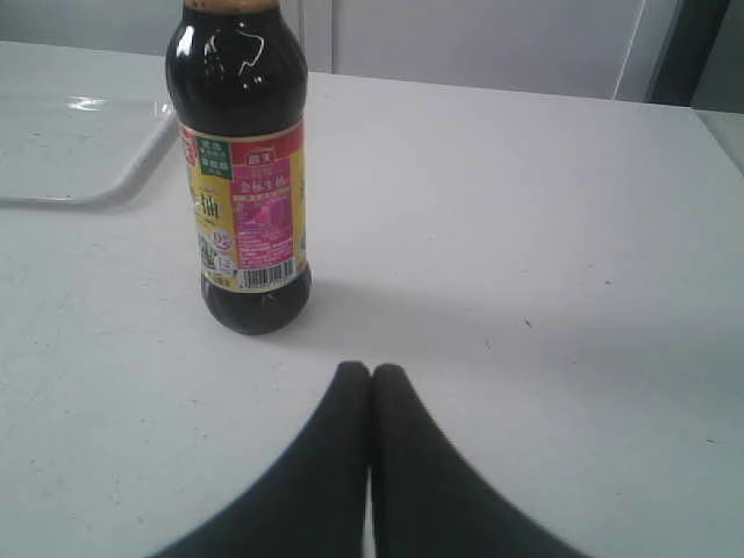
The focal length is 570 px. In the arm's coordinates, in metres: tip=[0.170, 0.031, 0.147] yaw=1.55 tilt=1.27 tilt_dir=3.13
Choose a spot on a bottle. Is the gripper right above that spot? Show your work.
Bottle: at (238, 174)
Spot straight below the gripper: below the picture
Gap right in the picture ≈ -0.060 m
Gap up in the picture ≈ 0.158 m
Picture right, in the arm's axes = (cos(yaw), sin(yaw)) = (cos(1.55), sin(1.55)) = (0.021, 1.000)
Picture up, in the arm's axes = (-sin(yaw), cos(yaw)) = (-1.000, 0.021)
Move = gap right × picture right + gap up × picture up = -0.060 × (0.021, 1.000) + 0.158 × (-1.000, 0.021) = (-0.159, -0.057) m
Goal = tip + move = (0.170, 0.031) + (-0.159, -0.057) = (0.011, -0.026) m
Length of the move = √((-0.159)² + (-0.057)²) = 0.169 m
Lined up (within 0.02 m)? 0.169 ≥ 0.02, so no
